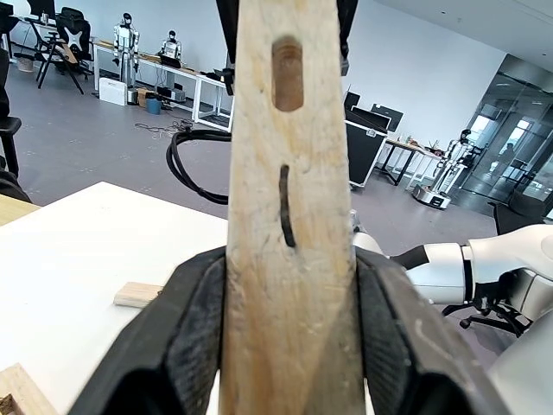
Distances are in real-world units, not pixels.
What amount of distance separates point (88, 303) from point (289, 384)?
44.5 centimetres

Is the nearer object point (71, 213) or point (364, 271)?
point (364, 271)

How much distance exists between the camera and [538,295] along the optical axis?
0.278 meters

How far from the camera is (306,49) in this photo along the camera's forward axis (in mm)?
90

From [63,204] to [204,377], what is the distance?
681mm

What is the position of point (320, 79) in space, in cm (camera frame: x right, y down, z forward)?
(1.2, -4.9, 8.8)

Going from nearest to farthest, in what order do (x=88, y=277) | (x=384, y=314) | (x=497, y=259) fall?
1. (x=384, y=314)
2. (x=497, y=259)
3. (x=88, y=277)

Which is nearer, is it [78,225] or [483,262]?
[483,262]

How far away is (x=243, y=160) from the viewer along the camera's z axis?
8.4 centimetres

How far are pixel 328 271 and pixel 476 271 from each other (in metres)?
0.314

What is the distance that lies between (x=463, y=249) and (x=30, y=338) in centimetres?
55.9

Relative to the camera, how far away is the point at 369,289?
7.2cm

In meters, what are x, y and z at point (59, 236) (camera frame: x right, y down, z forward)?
(-0.421, 0.017, 0.488)

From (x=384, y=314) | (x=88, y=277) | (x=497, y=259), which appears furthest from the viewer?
(x=88, y=277)

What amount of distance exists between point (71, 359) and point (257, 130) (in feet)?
1.331

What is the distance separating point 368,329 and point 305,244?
2.9cm

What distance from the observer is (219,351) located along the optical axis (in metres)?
0.076

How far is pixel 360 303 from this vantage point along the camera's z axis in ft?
0.252

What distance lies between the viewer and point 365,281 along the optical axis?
75 mm

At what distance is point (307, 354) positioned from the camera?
0.242 ft

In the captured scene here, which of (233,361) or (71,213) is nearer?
(233,361)

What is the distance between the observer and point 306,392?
0.072 m

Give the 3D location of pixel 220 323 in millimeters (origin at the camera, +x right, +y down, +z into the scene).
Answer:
(-19, 28, 77)
